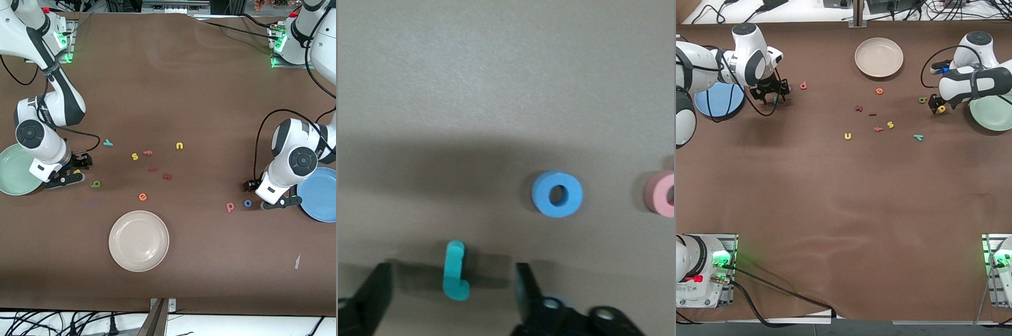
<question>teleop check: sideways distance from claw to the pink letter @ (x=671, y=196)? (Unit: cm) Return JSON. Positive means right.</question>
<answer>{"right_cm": 12.3}</answer>
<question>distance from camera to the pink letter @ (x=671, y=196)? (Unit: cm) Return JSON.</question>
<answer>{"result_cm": 15.1}</answer>
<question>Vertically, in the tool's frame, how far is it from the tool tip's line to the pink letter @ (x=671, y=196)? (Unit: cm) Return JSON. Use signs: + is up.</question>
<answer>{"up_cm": 4.9}</answer>
